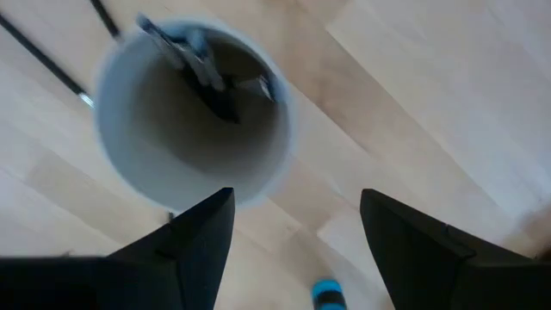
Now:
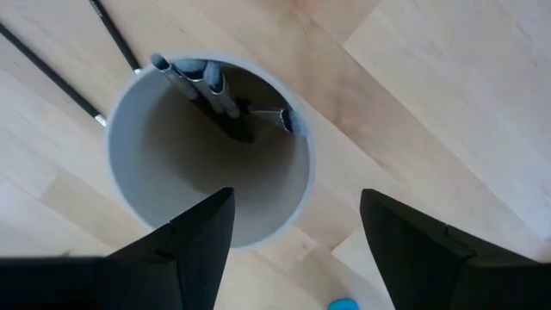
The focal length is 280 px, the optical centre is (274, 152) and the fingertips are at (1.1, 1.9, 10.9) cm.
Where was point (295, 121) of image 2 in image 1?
[277, 89]
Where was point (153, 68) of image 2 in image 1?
[139, 30]
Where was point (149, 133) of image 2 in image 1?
[137, 106]
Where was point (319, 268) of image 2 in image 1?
[303, 249]
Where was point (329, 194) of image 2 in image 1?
[311, 175]
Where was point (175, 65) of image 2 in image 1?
[159, 28]
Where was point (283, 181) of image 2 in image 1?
[264, 158]
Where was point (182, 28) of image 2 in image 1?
[167, 7]
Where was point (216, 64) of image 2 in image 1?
[201, 31]
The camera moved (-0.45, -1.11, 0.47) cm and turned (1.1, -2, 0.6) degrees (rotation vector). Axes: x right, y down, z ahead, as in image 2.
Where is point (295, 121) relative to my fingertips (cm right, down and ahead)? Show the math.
Match in image 1: (277, 89)
Lens distortion: small
Corrected for the turn = (277, 89) rotated by (-1.1, 2, -0.6) degrees = (286, 94)
Parallax in y = 94 - 121 = -27 px
Pixels from centre = 94 - 152 = -58 px
Depth = (focal length · move down - pixels from centre · move ahead) / parallax = (280 · (-1.11) - (-58) · 0.47) / (-27) = (-310.8 - (-27.26)) / (-27) = -283.54 / (-27) = 10.5 cm
Right of the camera = (x - centre x) · depth / focal length = (295 - 274) · 10.5 / 280 = 0.8 cm
Down from the camera = (y - centre y) · depth / focal length = (121 - 152) · 10.5 / 280 = -1.2 cm
From the fingertips = (right, down, depth) - fingertips = (0.8, -1.2, 10.5) - (1.1, 1.9, 10.9) = (-0.3, -3.1, -0.4) cm
Would the fingertips close on that exact spot? no
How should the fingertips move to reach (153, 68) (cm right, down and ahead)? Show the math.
Match in image 1: (139, 30)
Lens distortion: small
Corrected for the turn = (139, 30) rotated by (-1.1, 2, -0.6) degrees = (151, 40)
Parallax in y = 40 - 68 = -28 px
Pixels from centre = 40 - 152 = -112 px
Depth = (focal length · move down - pixels from centre · move ahead) / parallax = (280 · (-1.11) - (-112) · 0.47) / (-28) = (-310.8 - (-52.64)) / (-28) = -258.16 / (-28) = 9.2 cm
Right of the camera = (x - centre x) · depth / focal length = (153 - 274) · 9.2 / 280 = -4.0 cm
Down from the camera = (y - centre y) · depth / focal length = (68 - 152) · 9.2 / 280 = -2.8 cm
From the fingertips = (right, down, depth) - fingertips = (-4.0, -2.8, 9.2) - (1.1, 1.9, 10.9) = (-5.1, -4.7, -1.7) cm
Would the fingertips close on that exact spot? no
